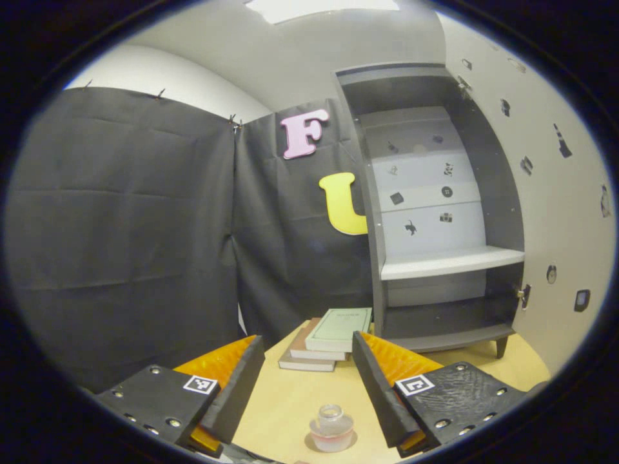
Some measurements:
[request] Which is the closer of the two, point (352, 114) or the cabinet seen at (438, 212)?
[reply] point (352, 114)
[request] Distance of point (234, 106) relative to the cabinet seen at (438, 212)? Give it in mm. Leave out the unit.
[reply] 2156
[request] Farther one, point (177, 181) or point (151, 188)?
[reply] point (177, 181)
[request] Is point (309, 90) located more distant from the camera compared to point (318, 255)? (Y/N)
[reply] Y
